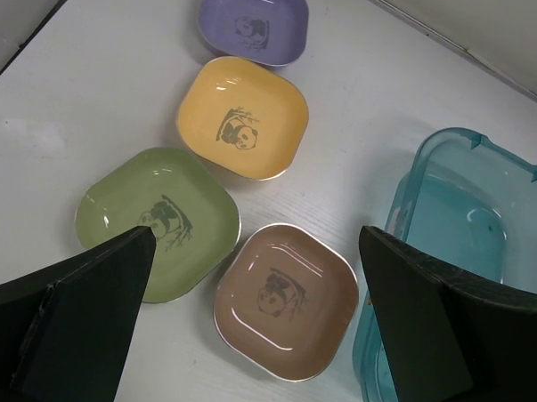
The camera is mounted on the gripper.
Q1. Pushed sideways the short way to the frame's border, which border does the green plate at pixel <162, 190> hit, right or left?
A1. Left

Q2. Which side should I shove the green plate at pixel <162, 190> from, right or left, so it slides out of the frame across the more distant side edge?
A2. Left

